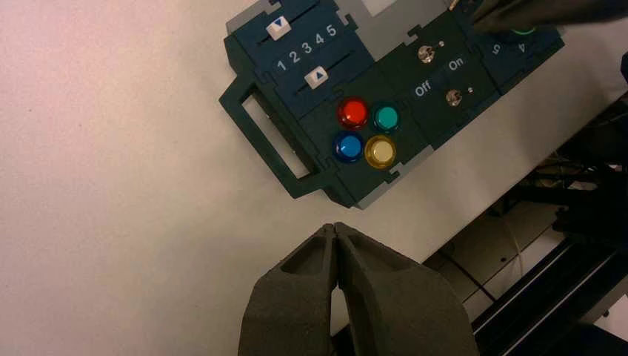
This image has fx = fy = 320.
> distance camera the surface at (18, 222)
In centimetres, please.
34.3 centimetres
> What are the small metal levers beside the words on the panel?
Toggle switches
> From where this photo was taken, how far away is the toggle switches at pixel (454, 97)? In centimetres, please.
32.9 centimetres
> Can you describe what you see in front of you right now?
A dark control panel with sliders, round coloured buttons and switches sits on a pale tabletop, with a handle on one side. My dark gripper fingers point toward it from the bottom of the view, and another dark object reaches over the panel at the top right. Past the table's edge, the floor and some dark equipment are visible.
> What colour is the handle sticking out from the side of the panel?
Dark green
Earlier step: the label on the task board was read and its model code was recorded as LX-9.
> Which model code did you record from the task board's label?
The model code I recorded was LX-9.
> How much farther from the viewer is the surface at (466, 192) than the surface at (163, 291)? In centimetres, please.
6.3 centimetres
